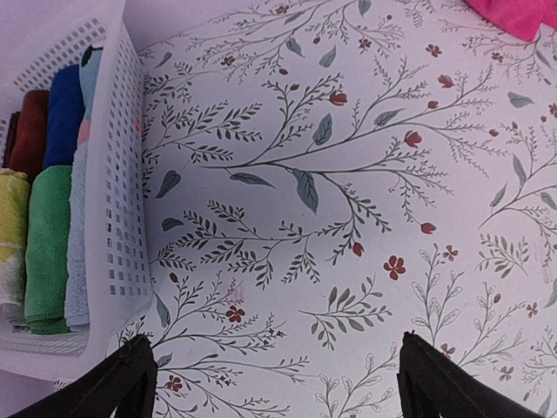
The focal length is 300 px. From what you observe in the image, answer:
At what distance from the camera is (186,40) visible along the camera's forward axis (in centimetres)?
31.5

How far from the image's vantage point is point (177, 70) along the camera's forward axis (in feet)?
0.997

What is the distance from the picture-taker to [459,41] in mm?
234

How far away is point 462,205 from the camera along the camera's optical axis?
201 millimetres

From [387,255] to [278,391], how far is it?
0.134m

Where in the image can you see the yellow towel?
[10,235]

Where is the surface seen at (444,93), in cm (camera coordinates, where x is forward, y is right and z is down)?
(22.6, 15.2, -10.0)

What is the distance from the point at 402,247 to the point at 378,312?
5.1 cm

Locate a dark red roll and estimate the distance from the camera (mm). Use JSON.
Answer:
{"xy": [30, 131], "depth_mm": 267}

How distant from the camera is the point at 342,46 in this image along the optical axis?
0.856ft

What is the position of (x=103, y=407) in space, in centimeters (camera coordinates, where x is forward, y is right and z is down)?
(5.7, -4.6, 5.4)

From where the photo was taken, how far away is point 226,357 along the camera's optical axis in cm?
21.5

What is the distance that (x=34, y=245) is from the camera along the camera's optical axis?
0.206 m

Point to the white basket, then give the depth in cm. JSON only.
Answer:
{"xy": [122, 174], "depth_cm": 21.7}

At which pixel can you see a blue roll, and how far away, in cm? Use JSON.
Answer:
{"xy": [63, 113], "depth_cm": 25.6}

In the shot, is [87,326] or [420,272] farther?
[420,272]

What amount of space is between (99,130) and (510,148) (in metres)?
0.322

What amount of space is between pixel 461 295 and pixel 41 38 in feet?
1.686

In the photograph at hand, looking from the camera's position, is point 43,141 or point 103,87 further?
point 43,141

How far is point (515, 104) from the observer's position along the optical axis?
20.6 cm

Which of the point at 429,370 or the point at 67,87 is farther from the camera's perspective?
the point at 67,87

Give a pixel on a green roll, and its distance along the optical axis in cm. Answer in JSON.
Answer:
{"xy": [48, 248], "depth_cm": 20.4}
